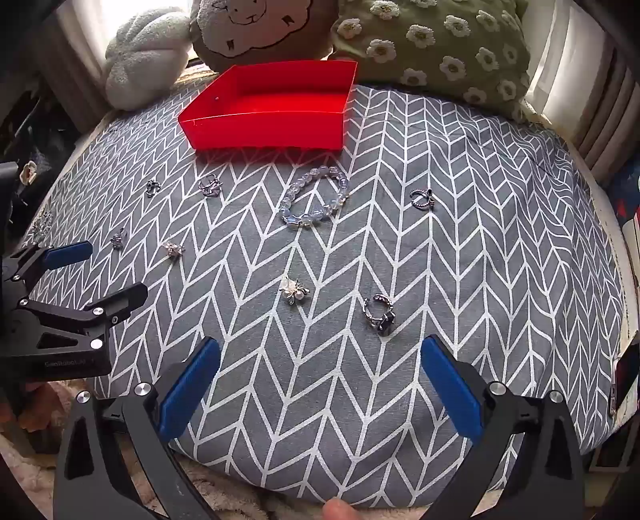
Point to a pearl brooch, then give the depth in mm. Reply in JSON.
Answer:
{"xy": [294, 291], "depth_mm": 180}

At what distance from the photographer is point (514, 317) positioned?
161mm

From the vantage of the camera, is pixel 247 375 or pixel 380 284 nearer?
pixel 247 375

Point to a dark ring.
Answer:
(380, 312)

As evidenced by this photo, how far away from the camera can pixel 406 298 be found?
18.0 cm

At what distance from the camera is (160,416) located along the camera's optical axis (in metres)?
0.054

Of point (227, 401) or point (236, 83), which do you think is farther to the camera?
point (236, 83)

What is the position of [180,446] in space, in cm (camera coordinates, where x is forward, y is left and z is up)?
(13.4, 11.1, -14.4)

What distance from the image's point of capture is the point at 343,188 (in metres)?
0.224

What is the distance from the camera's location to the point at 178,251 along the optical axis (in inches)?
8.07

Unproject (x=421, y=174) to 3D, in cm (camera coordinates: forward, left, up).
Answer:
(23.2, -11.0, 9.8)

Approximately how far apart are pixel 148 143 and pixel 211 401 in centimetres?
41.1

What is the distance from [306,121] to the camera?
0.714 feet

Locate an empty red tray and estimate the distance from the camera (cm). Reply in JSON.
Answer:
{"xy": [268, 128], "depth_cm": 23.3}

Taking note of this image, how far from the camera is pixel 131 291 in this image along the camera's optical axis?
13.0cm

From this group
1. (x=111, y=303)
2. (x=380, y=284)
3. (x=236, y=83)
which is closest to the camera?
(x=111, y=303)

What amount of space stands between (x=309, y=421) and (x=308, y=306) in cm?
8.5

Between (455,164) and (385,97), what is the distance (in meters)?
0.156

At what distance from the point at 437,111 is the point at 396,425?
39.6 centimetres

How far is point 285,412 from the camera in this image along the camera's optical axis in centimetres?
14.9

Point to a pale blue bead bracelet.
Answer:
(315, 196)
